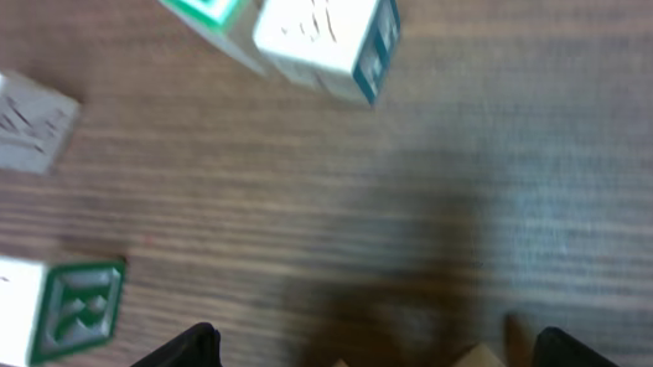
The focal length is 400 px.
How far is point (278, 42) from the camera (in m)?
0.11
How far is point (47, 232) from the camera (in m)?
0.15
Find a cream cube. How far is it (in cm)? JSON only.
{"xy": [34, 109], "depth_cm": 13.9}
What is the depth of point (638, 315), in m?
0.12
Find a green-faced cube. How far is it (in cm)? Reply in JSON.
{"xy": [56, 299], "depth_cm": 11.9}
